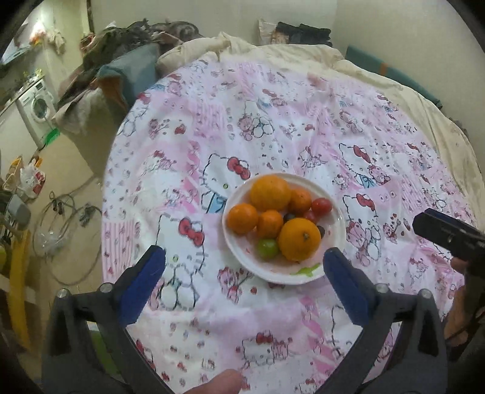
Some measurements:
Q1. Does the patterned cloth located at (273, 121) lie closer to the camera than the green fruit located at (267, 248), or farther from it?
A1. farther

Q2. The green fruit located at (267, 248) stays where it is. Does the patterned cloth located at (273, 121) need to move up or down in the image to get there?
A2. down

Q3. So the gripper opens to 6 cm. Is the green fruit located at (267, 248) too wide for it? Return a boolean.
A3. false

